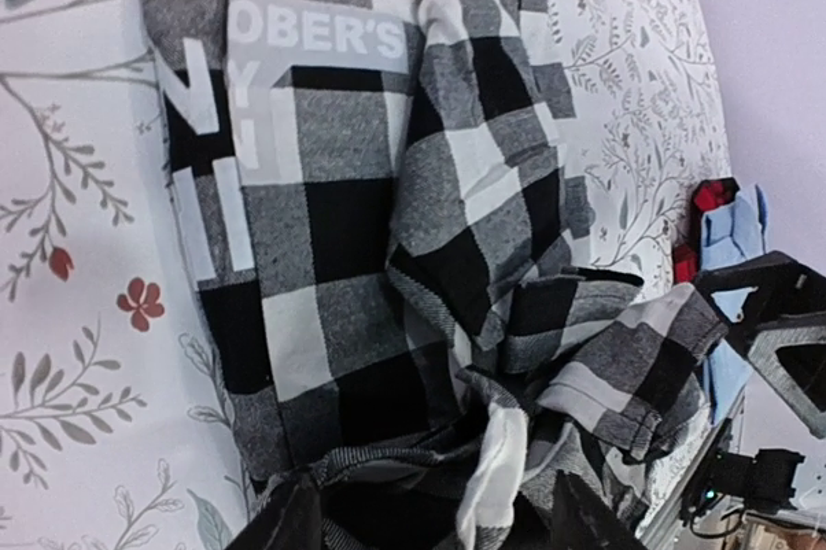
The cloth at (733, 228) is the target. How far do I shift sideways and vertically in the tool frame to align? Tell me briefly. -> It's 29.6 centimetres right and 5.7 centimetres down.
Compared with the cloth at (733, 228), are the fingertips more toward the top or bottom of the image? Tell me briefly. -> The fingertips are nearer the bottom of the image than the cloth at (733, 228).
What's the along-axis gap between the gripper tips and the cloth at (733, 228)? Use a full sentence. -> The forward offset of the cloth at (733, 228) from the gripper's fingertips along the gripper's axis is 31.5 centimetres.
